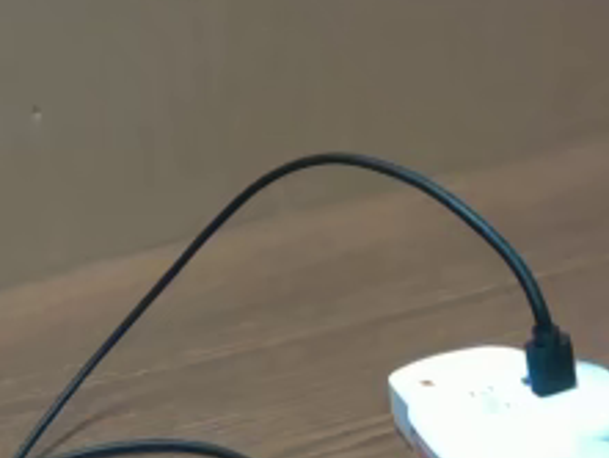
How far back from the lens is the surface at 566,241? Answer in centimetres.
Somewhere near 54.9 centimetres.
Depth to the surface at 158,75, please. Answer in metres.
The camera is 0.595 metres from the surface at 158,75.
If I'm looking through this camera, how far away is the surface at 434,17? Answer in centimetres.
It's 63.8 centimetres away.
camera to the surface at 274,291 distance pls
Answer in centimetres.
Roughly 54.5 centimetres from the viewpoint.
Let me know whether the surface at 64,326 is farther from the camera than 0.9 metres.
No.
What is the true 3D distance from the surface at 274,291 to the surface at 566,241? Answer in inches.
approx 6.4 inches
